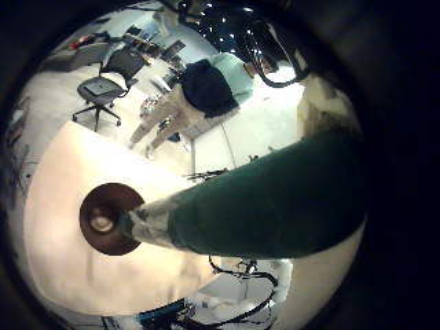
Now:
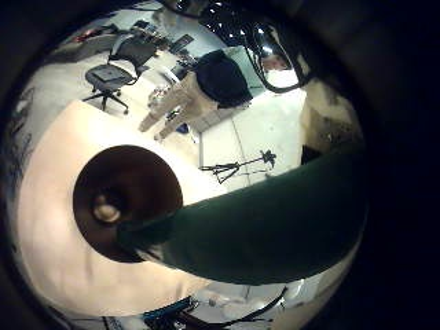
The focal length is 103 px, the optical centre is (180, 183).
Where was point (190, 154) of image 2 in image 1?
[182, 161]
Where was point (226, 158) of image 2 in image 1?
[216, 166]
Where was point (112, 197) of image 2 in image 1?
[105, 209]
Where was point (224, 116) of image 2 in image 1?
[215, 122]
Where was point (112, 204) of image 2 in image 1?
[105, 215]
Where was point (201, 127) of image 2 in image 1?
[193, 134]
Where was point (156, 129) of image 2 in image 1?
[147, 139]
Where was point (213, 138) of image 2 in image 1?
[205, 145]
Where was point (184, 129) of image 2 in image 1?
[176, 138]
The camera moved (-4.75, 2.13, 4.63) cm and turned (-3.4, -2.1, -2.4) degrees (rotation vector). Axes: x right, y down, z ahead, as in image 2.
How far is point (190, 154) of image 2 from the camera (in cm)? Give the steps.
Same point in image 1: (182, 161)
Lens distortion: small
With the camera's turn undone = (182, 161) rotated by (3.4, 2.1, 2.4) degrees = (187, 155)
Parallax in x = 187 - 190 = -3 px, too small to triangulate
Depth: about 180.4 cm
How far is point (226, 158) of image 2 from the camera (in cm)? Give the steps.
Same point in image 1: (216, 166)
Lens distortion: small
With the camera's turn undone = (216, 166) rotated by (3.4, 2.1, 2.4) degrees = (222, 161)
Parallax in x = 222 - 226 = -4 px, too small to triangulate
Depth: about 151.1 cm
